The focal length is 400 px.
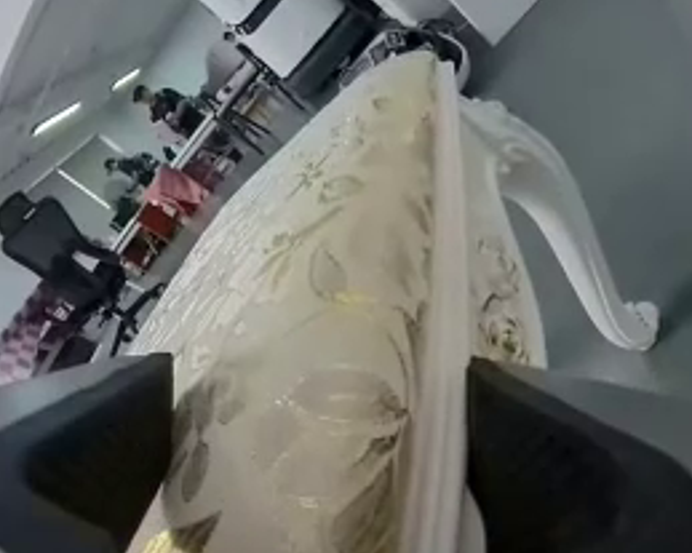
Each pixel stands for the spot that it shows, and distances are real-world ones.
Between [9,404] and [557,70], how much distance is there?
0.940 m

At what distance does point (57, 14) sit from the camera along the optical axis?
8.995 feet

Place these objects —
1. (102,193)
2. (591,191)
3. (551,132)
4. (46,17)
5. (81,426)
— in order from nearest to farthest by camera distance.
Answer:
1. (81,426)
2. (591,191)
3. (551,132)
4. (46,17)
5. (102,193)

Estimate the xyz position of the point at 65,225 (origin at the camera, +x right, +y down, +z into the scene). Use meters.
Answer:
(-1.594, -0.214, 2.011)

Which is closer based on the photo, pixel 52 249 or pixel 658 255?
pixel 658 255

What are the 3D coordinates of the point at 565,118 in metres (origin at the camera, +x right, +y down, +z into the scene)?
(0.408, -0.268, 0.653)

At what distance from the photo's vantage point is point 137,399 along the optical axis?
0.254ft

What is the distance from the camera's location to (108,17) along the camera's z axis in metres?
3.622

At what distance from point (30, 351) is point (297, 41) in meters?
2.595

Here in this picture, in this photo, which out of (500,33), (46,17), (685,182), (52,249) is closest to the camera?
(685,182)

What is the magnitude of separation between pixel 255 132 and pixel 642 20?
2.798m

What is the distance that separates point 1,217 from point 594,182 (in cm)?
263.0

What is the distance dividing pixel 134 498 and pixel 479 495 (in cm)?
7.7

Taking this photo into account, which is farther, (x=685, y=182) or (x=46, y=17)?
(x=46, y=17)

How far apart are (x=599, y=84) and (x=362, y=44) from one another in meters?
1.838

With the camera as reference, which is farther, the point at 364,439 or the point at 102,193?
the point at 102,193

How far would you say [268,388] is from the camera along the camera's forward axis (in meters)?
0.094

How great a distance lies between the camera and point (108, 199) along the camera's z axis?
5.199 meters

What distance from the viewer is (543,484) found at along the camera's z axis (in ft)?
0.241

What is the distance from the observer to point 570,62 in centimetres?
69.6

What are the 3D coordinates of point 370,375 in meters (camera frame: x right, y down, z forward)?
(0.005, 0.022, 0.091)

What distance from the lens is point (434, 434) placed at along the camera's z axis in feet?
0.292

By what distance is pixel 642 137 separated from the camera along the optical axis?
20.18 inches
